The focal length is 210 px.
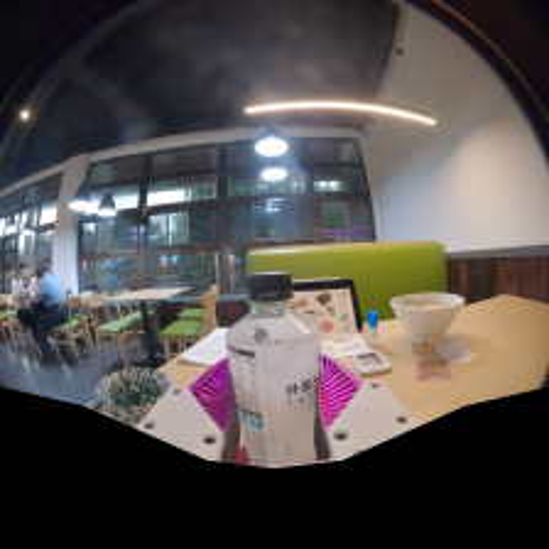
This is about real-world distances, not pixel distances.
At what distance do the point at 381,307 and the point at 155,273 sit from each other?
306.0cm

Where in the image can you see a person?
(45,300)

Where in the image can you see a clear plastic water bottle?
(273, 373)

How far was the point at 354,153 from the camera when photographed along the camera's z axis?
112.57 inches

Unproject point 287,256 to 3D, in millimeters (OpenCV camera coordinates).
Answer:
(70, -100, 1237)

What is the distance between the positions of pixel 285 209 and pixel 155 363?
2.59 m

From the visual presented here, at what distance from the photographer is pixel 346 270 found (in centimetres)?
116.7

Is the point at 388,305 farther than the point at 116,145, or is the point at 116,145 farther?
the point at 116,145

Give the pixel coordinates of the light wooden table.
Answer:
(503, 344)

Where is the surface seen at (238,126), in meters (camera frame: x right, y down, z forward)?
(-0.562, -2.240, 2.660)

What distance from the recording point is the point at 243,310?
2827 mm

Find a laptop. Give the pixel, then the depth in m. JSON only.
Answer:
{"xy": [329, 305], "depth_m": 0.667}

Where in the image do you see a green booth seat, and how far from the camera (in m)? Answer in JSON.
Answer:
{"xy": [344, 265], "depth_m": 1.172}

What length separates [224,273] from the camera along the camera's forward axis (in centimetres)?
294.7

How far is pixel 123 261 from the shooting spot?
9.353 feet

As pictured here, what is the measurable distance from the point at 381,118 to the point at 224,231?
8.652 ft

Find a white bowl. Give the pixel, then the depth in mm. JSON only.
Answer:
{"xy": [427, 314], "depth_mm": 368}

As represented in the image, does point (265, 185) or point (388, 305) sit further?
point (265, 185)

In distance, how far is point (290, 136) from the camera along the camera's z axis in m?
2.69

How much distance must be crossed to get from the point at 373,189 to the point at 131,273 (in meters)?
3.87

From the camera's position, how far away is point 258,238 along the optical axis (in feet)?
9.60

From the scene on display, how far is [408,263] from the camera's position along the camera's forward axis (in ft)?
3.67
